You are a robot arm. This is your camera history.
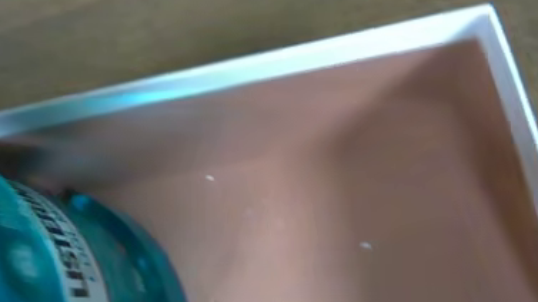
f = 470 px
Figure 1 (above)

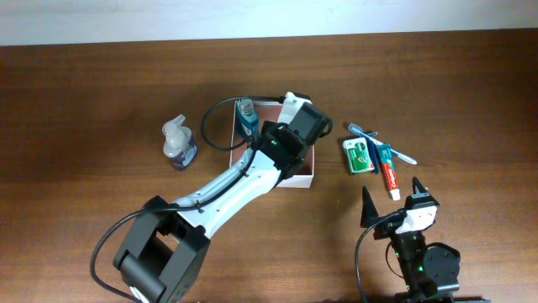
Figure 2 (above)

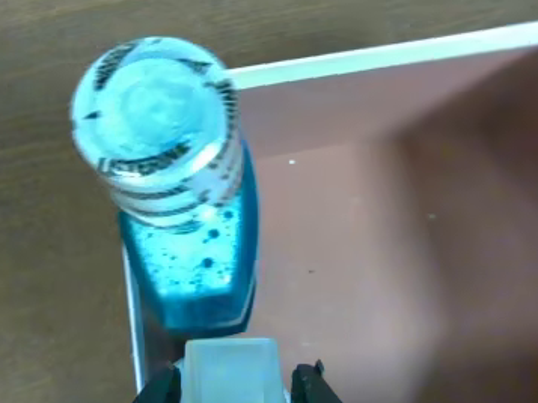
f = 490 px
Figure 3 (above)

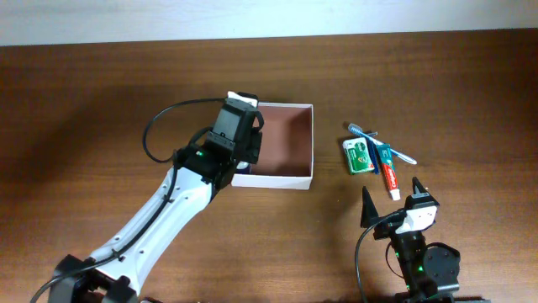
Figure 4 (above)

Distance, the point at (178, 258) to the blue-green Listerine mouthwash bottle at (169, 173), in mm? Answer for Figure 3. Approximately 41 millimetres.
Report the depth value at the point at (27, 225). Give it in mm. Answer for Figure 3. Approximately 262 millimetres.
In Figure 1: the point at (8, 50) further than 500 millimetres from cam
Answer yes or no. No.
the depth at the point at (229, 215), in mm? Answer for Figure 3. Approximately 128 millimetres.
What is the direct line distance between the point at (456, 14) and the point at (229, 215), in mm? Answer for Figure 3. Approximately 255 millimetres.
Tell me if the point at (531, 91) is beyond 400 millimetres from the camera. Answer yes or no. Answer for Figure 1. No.
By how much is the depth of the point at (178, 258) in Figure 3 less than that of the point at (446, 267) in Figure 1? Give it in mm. 76 millimetres.
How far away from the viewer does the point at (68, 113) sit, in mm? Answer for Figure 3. Approximately 285 millimetres.
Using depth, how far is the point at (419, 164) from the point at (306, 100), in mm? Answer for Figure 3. Approximately 99 millimetres.
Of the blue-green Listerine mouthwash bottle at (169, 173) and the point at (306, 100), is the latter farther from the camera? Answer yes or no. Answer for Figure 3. Yes.
